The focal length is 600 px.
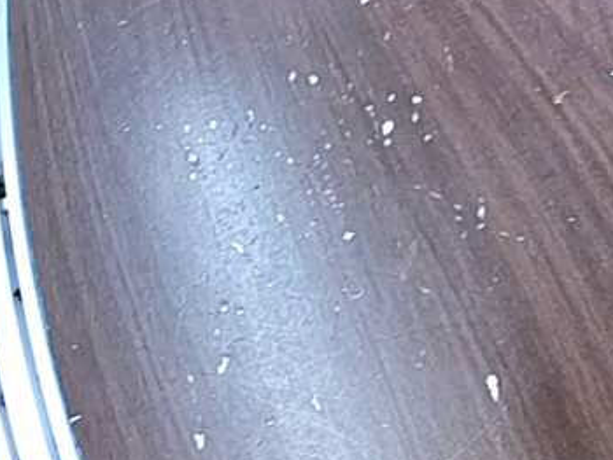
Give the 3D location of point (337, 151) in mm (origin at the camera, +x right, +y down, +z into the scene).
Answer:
(12, -31, 230)

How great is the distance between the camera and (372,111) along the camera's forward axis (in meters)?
0.228

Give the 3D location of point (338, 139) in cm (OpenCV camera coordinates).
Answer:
(1.3, -3.6, 23.1)

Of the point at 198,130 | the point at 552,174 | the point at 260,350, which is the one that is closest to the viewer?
the point at 552,174

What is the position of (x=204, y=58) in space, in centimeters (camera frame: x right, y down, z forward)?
(-4.8, -7.9, 26.5)

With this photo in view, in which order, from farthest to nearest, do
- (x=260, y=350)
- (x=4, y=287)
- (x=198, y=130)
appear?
(x=4, y=287), (x=198, y=130), (x=260, y=350)

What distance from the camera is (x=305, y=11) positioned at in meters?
0.250

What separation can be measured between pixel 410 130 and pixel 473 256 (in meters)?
0.054

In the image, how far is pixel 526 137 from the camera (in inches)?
8.01

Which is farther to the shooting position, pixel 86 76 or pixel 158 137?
pixel 86 76

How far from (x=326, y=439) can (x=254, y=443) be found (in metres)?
0.029

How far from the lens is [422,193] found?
214mm

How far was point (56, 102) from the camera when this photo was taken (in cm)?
29.8

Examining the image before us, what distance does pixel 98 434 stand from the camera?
0.246 meters

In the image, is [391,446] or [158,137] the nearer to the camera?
[391,446]

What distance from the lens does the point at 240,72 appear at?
0.837 feet

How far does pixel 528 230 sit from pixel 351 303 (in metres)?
0.069

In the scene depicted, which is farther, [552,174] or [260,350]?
[260,350]

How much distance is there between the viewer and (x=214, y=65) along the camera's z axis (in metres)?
0.262

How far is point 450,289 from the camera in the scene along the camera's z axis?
203 mm

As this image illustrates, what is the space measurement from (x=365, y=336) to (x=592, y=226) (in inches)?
3.54

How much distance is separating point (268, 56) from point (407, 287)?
0.118 meters

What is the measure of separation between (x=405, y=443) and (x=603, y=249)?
9.7 cm
